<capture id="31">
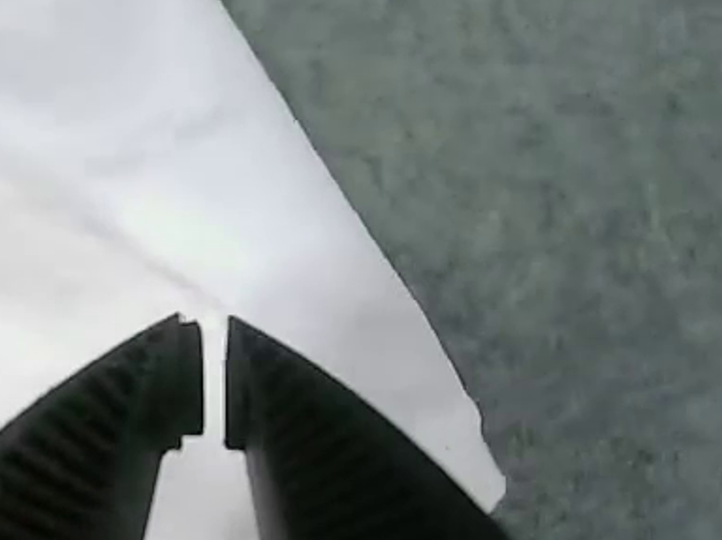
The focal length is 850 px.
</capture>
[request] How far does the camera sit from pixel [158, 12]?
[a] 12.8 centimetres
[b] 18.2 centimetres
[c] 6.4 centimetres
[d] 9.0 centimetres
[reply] [b] 18.2 centimetres
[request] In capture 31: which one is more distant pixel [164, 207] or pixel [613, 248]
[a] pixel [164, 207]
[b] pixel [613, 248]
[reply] [b] pixel [613, 248]
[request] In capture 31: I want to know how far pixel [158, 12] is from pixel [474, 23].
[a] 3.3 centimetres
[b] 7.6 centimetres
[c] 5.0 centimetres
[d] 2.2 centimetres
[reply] [b] 7.6 centimetres
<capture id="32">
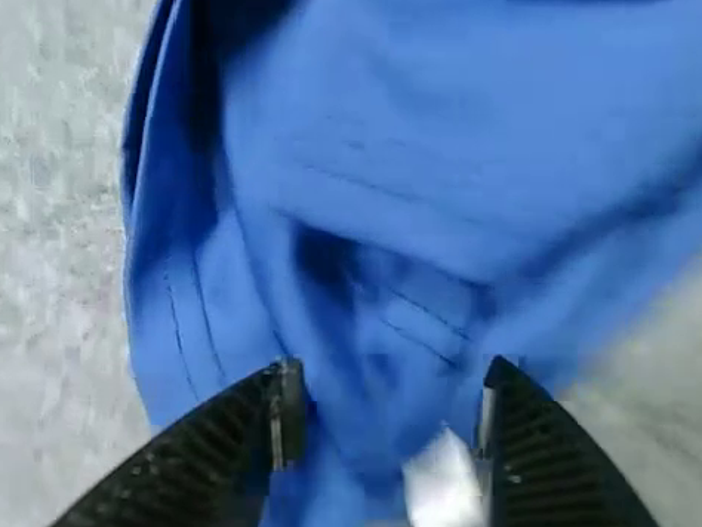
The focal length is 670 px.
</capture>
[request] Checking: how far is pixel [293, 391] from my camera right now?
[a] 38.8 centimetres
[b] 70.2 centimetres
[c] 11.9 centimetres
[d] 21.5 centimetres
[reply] [c] 11.9 centimetres
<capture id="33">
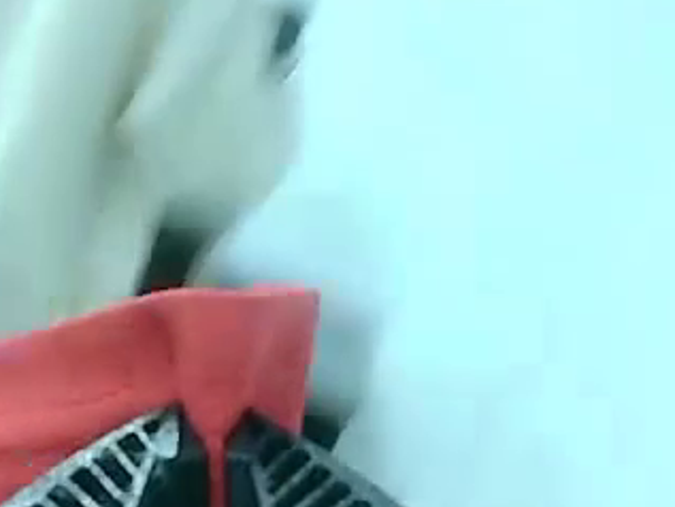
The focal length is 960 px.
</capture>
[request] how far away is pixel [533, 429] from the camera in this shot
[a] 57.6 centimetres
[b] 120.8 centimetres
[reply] [a] 57.6 centimetres
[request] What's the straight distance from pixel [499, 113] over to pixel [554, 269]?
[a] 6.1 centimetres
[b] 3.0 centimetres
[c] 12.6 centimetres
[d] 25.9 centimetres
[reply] [c] 12.6 centimetres
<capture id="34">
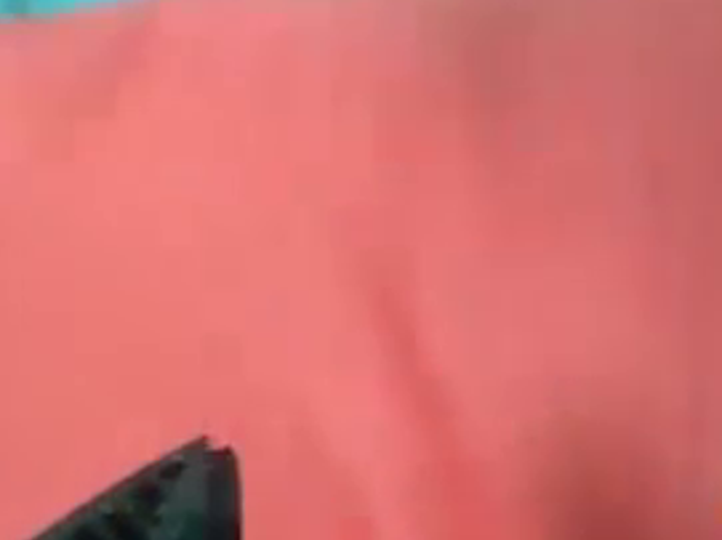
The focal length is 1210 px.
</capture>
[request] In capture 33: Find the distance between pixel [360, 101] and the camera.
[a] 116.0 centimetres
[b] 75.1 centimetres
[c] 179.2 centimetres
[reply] [b] 75.1 centimetres
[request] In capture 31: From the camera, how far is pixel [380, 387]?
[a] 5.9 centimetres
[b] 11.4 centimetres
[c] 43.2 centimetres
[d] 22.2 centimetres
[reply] [d] 22.2 centimetres
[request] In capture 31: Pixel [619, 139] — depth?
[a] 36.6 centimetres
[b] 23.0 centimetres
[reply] [b] 23.0 centimetres
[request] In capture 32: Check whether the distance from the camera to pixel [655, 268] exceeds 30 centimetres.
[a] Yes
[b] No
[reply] [b] No
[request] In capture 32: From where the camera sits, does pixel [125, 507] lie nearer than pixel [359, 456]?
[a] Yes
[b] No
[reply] [a] Yes
